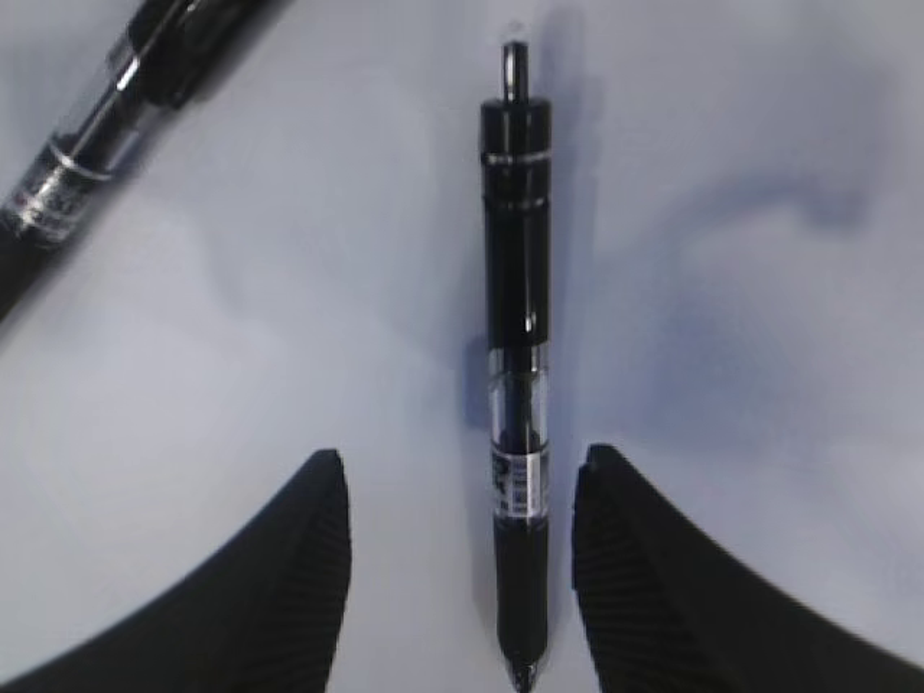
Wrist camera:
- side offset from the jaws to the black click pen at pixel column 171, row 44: Left 0.05 m.
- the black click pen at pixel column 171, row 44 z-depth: 0.12 m.
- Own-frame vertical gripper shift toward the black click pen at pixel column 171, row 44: Up.
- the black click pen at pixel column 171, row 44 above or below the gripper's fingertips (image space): Above.
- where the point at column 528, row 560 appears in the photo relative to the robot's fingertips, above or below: Below.
